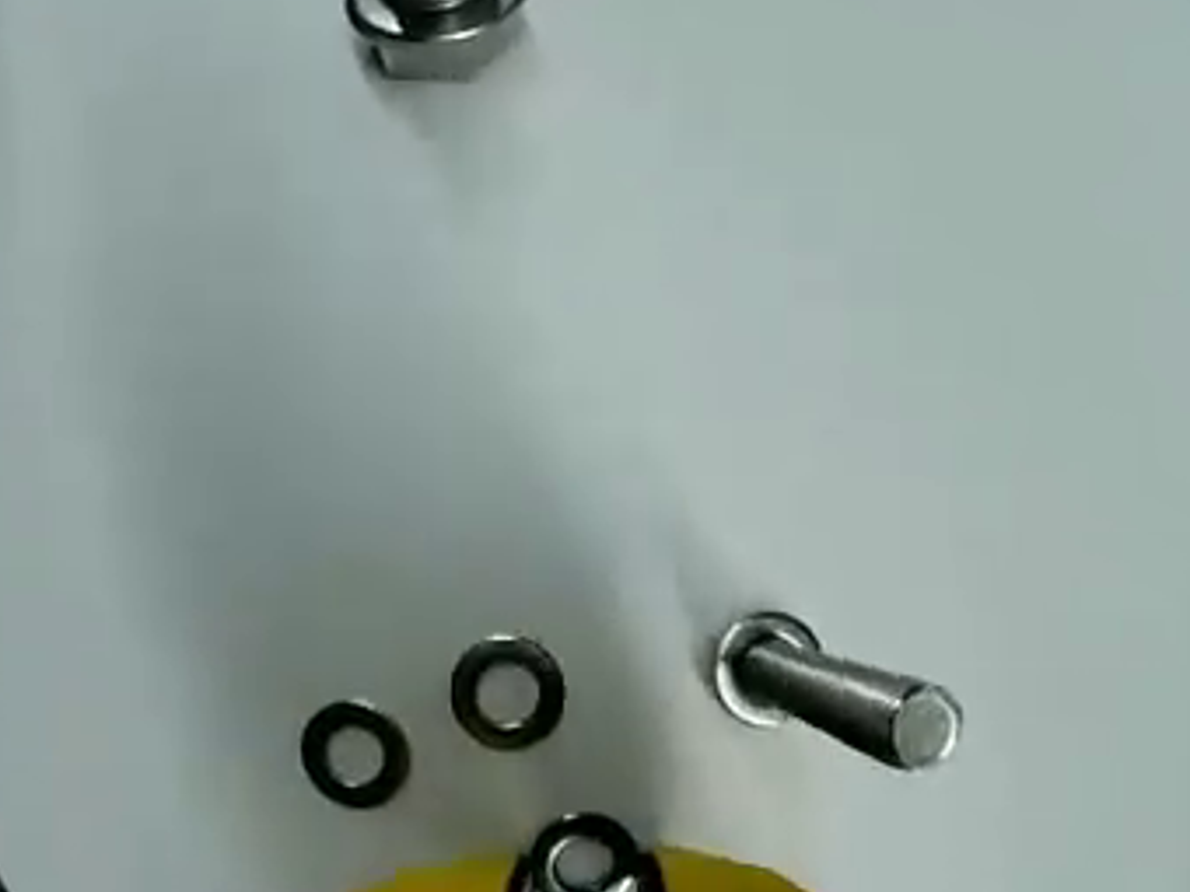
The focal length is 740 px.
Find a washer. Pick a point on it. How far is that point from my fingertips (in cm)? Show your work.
Where the fingertips would meet: pixel (611, 831), depth ~ 12.8 cm
Washer: pixel (502, 652), depth ~ 12.5 cm
Forward = object depth - fingertip depth = 12.5 - 12.8 = -0.3 cm
Right of the fingertips ~ -1.9 cm
Down from the fingertips ~ -3.5 cm
Distance = sqrt(forward**2 + right**2 + down**2) = sqrt((-0.3)**2 + (-1.9)**2 + (-3.5)**2) = 4.0 cm
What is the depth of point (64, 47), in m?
0.131
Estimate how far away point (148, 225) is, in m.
0.128
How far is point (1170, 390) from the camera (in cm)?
13.2
